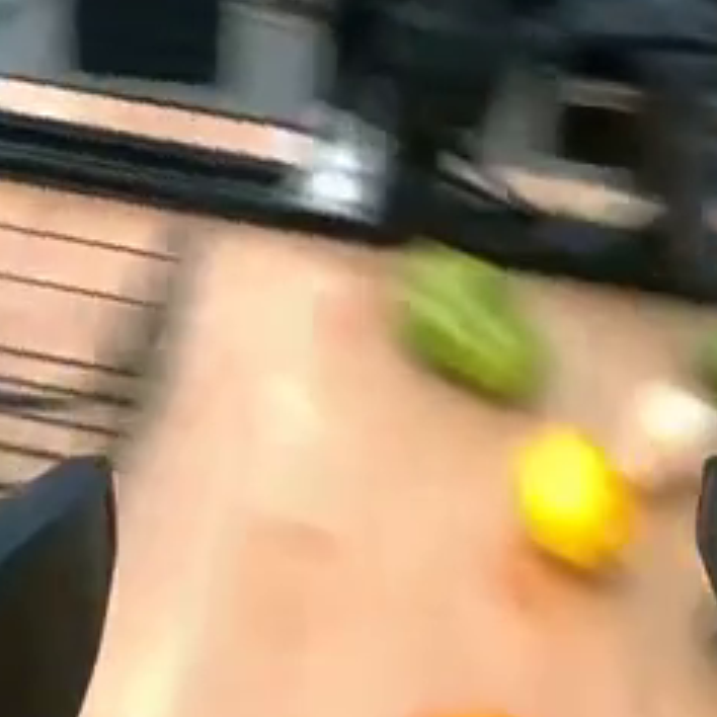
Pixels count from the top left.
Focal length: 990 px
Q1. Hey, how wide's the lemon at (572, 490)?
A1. About 5.0 cm, judging by the image.

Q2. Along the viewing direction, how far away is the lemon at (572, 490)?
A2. Around 44.2 cm.

